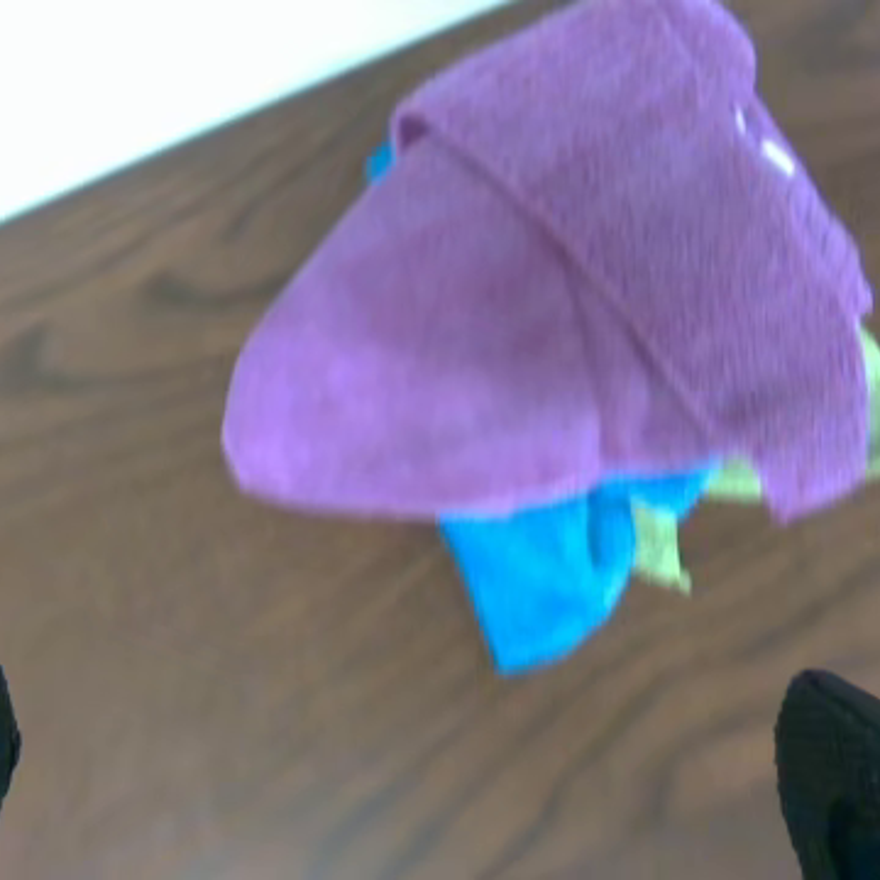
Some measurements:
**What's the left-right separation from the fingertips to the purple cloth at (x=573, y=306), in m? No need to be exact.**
0.06m right

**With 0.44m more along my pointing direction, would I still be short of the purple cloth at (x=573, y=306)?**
No

